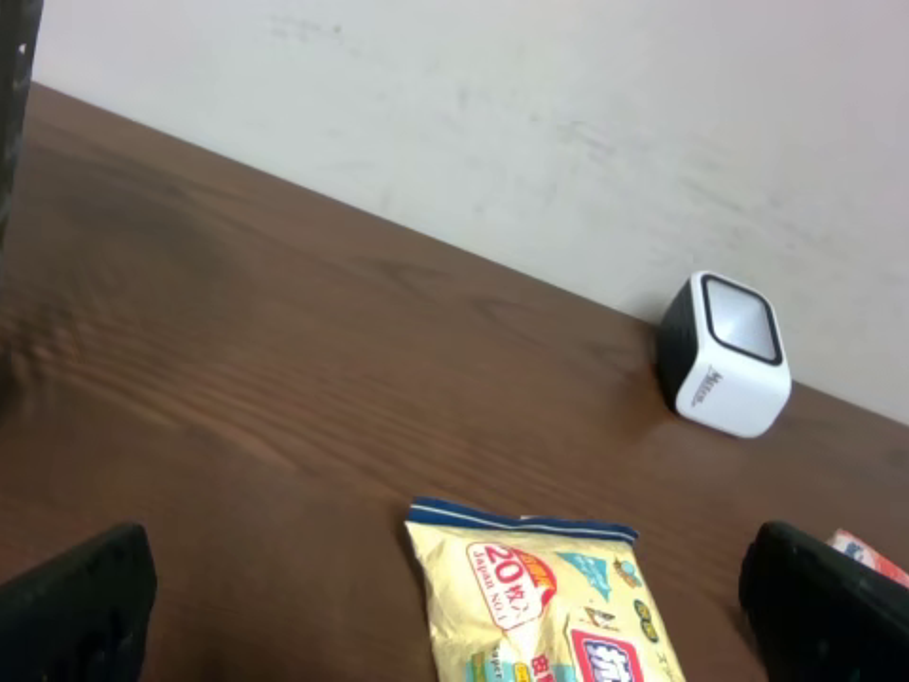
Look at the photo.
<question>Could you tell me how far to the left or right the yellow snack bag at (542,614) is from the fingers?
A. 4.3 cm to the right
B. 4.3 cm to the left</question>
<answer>A</answer>
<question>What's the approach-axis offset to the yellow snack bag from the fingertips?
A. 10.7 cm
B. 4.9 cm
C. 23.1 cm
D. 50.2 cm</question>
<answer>A</answer>
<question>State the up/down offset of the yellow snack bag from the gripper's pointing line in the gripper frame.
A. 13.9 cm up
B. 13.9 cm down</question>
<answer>B</answer>
